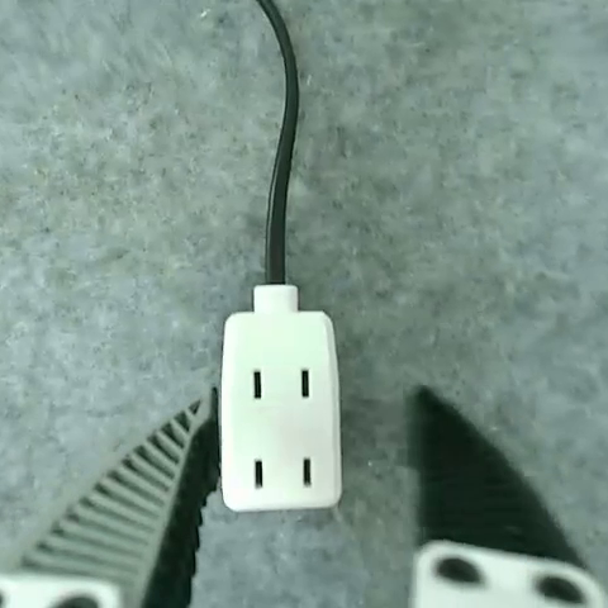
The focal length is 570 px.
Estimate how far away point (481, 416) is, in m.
0.161
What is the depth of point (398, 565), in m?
0.157
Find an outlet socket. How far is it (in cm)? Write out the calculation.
Position in the image: (281, 411)
Endpoints: (276, 285), (282, 508)
Span in the image = sqrt((282 - 276)^2 + (508 - 285)^2) = 223 px
True span: about 5.5 cm
Distance from the camera = focal length * true span / span in the image = 570 * 5.5 / 223 = 14.1 cm
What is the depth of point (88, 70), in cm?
16.5
